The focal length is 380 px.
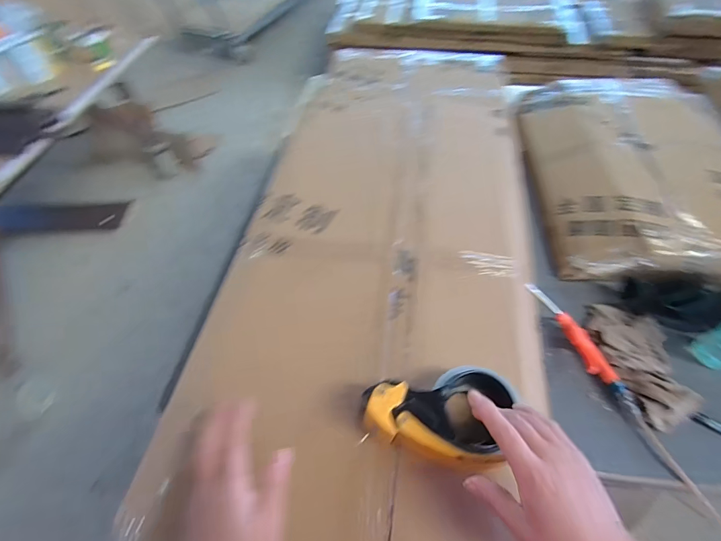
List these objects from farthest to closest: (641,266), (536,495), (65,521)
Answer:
(65,521) → (641,266) → (536,495)

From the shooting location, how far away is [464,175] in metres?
0.703

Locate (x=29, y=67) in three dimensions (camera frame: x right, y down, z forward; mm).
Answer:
(-1460, -899, 1772)

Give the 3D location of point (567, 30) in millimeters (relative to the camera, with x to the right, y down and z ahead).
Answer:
(1259, -1457, 2273)

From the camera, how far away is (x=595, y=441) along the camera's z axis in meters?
0.650

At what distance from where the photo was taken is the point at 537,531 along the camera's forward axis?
0.286 metres

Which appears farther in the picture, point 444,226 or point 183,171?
point 183,171

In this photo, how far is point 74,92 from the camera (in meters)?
1.737

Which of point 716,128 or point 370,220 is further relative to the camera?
point 716,128

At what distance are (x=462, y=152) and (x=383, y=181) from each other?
18.4 centimetres

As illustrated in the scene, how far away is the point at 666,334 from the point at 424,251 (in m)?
0.541

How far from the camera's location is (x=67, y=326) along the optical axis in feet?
5.086

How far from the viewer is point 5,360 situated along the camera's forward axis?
4.625 ft

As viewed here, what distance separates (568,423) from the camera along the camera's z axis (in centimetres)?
67.6

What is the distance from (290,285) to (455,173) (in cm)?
37.0

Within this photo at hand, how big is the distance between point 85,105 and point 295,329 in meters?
1.631

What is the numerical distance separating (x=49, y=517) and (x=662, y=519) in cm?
191.0

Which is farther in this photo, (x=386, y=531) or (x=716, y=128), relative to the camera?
(x=716, y=128)

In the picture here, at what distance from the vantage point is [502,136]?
0.801 metres

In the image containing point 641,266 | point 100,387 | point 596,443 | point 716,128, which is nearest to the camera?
point 596,443

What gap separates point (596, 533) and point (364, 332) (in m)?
0.332

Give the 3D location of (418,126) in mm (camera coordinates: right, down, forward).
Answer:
(125, -309, 817)

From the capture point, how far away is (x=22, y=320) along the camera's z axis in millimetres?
1446
